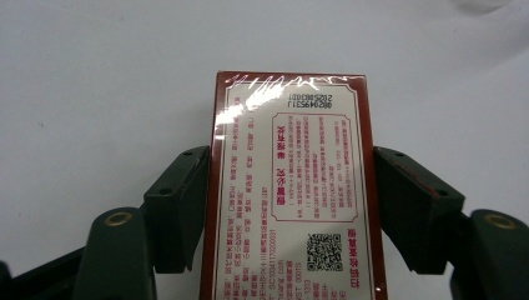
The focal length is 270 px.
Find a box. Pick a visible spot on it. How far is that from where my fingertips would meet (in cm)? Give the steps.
Where the fingertips would meet: at (287, 168), depth: about 11.4 cm
Box: at (292, 241), depth: about 8.1 cm
Forward = object depth - fingertip depth = 8.1 - 11.4 = -3.3 cm
Right of the fingertips: about -0.1 cm
Down from the fingertips: about 2.0 cm
Distance = sqrt(forward^2 + right^2 + down^2) = sqrt((-3.3)^2 + (-0.1)^2 + 2.0^2) = 3.9 cm
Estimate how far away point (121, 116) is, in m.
0.134
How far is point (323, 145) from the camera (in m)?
0.091
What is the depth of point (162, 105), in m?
0.137
